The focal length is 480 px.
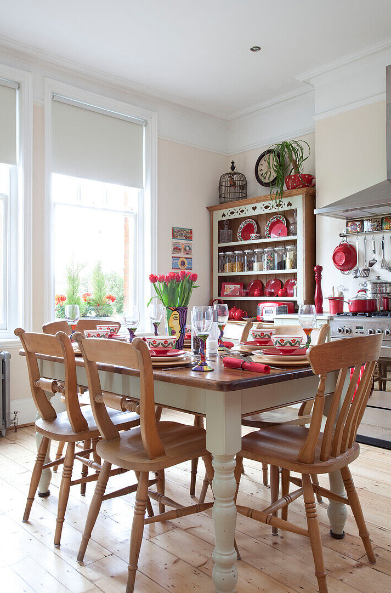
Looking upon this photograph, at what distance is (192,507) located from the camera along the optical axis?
1680 mm

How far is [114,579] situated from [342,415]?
38.9 inches

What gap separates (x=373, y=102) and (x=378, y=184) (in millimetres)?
771

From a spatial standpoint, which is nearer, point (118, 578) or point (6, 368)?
point (118, 578)

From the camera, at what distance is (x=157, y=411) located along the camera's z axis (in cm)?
245

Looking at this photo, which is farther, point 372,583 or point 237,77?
point 237,77

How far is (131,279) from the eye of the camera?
181 inches

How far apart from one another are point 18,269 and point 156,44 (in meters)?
2.05

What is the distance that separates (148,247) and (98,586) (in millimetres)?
3279

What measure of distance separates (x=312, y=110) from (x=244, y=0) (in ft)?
5.16

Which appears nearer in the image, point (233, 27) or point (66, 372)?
point (66, 372)

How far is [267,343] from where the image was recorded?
80.8 inches

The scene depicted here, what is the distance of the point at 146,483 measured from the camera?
159 centimetres

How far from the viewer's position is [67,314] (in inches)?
95.0

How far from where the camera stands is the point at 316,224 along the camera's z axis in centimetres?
424

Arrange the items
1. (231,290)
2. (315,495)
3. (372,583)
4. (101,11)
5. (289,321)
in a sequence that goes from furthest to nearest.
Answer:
(231,290) > (289,321) > (101,11) > (315,495) > (372,583)

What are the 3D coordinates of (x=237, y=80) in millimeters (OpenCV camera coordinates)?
(381, -1946, 4291)

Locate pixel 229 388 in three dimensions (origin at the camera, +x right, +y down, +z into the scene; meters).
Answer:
(0.10, 0.26, 1.34)

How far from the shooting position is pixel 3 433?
3.46 m

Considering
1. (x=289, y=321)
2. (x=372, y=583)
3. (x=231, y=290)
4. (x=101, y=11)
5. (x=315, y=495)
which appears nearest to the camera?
(x=372, y=583)

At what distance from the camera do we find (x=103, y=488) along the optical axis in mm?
1756

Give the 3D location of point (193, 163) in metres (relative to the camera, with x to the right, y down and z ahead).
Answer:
(-0.02, -1.39, 4.95)

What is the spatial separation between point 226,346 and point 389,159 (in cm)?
233
